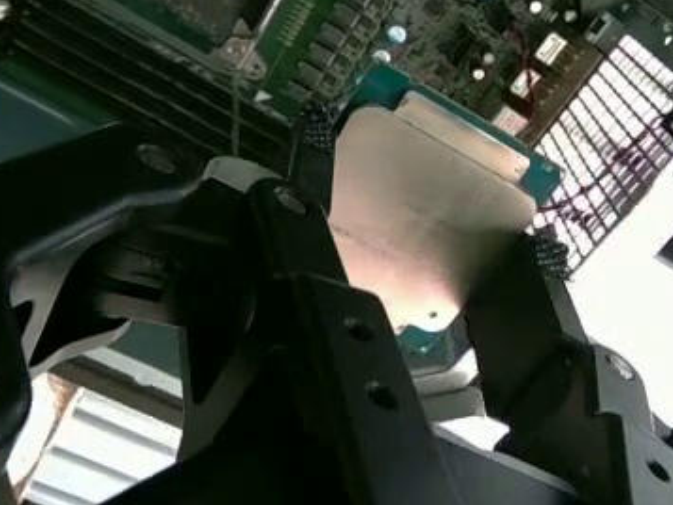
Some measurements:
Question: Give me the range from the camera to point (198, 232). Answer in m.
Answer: 0.105 meters

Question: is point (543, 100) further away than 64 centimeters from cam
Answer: No

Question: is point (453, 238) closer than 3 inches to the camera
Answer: No

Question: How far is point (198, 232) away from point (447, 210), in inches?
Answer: 2.3 inches

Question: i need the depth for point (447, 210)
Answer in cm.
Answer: 14.6 centimeters

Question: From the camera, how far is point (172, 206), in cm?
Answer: 10.3 centimeters

